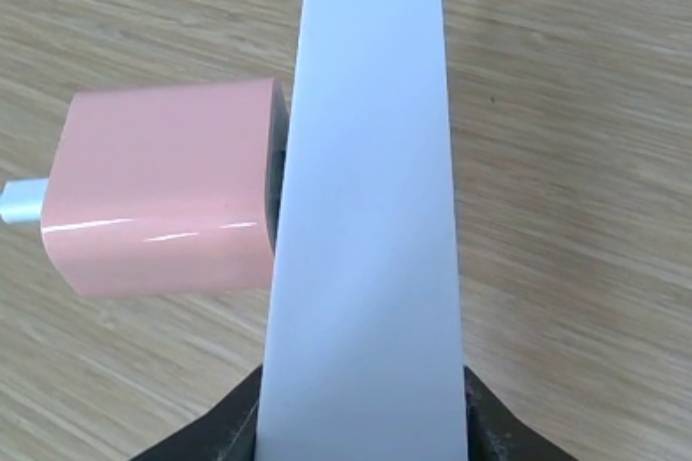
- the pink adapter plug at x=166, y=173 depth: 127 millimeters
- the pink adapter plug at x=166, y=173 breadth: 43 millimeters
